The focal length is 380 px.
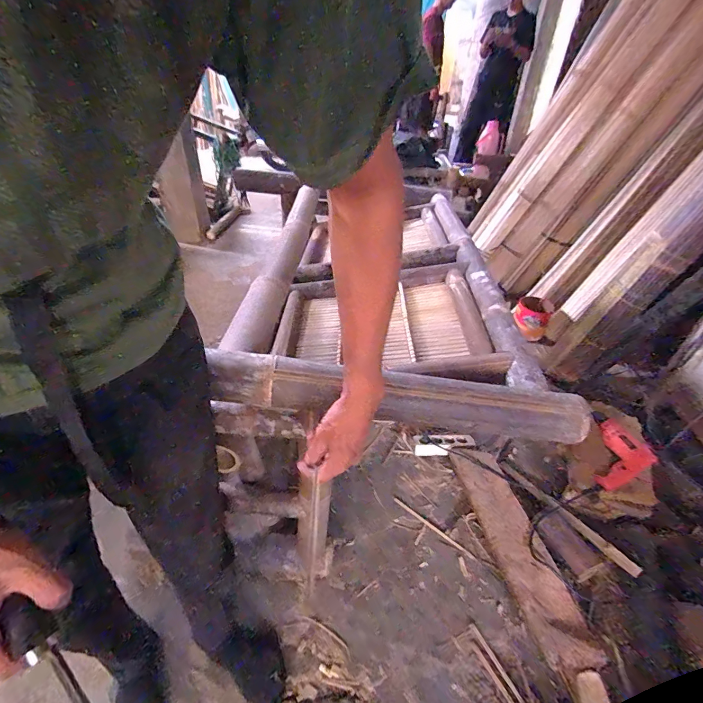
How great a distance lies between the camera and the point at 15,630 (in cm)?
28.3

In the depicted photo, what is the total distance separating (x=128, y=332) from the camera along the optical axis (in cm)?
37.6

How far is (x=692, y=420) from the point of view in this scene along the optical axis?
44.18 inches

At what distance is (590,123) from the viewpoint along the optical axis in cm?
167.8

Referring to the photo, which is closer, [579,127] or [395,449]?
[395,449]

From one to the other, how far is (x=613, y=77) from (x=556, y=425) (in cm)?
180.4

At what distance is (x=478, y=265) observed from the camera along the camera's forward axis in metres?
0.99

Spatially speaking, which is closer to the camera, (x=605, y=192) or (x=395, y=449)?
(x=395, y=449)

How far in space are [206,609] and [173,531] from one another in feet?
0.60

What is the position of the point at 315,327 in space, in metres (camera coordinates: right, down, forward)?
(-0.092, -0.060, 0.983)

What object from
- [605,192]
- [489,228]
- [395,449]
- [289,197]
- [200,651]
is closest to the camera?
[200,651]

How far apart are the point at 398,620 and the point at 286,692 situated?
26.9 centimetres

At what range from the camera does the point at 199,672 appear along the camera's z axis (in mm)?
767

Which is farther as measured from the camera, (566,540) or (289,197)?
(289,197)

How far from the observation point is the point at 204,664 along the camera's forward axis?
0.78 m

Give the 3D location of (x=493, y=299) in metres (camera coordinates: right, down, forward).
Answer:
(0.316, -0.116, 0.854)

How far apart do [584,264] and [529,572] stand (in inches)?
49.85

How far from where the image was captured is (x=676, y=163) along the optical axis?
5.023 feet

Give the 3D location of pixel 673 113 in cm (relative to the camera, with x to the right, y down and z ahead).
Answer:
(116.5, -86.1, 138.7)

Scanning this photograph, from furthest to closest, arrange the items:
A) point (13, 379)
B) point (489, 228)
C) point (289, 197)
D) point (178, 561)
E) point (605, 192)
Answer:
point (489, 228) → point (605, 192) → point (289, 197) → point (178, 561) → point (13, 379)

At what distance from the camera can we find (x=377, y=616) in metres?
0.87

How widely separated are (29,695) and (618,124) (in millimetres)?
2469

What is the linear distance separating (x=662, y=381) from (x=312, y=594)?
1.29m
